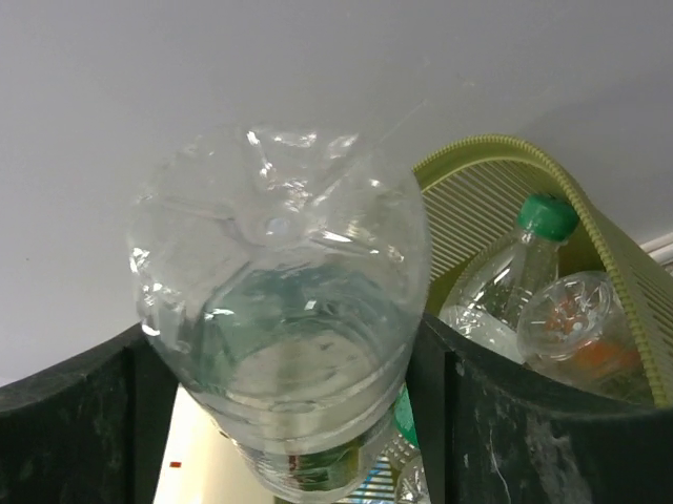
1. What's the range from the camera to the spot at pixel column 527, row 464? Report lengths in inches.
It's 2.4 in away.
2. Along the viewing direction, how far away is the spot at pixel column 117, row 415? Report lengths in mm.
The camera is 90 mm from the spot at pixel column 117, row 415.
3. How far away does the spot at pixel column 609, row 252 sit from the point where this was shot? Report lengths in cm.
17.9 cm from the camera.
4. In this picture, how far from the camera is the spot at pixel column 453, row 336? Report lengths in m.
Looks like 0.111 m.
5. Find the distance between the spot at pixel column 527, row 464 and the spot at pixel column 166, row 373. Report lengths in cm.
My estimate is 9.0 cm.
